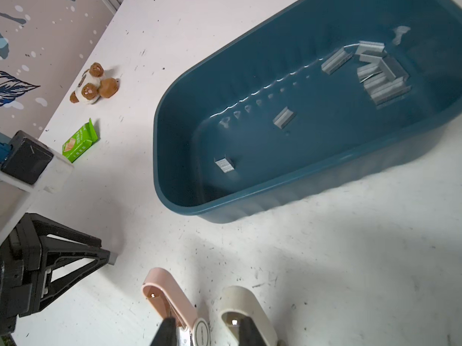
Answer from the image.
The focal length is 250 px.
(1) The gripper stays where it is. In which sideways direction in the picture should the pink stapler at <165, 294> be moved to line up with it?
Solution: right
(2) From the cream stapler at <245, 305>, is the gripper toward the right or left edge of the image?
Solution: left
